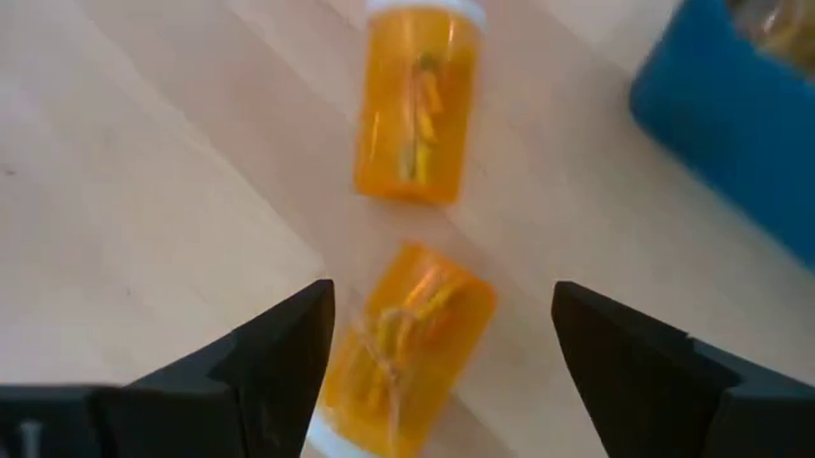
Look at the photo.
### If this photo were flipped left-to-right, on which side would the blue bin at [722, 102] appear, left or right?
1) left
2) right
1)

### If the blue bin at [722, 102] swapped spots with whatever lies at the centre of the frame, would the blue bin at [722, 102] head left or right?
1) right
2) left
2)

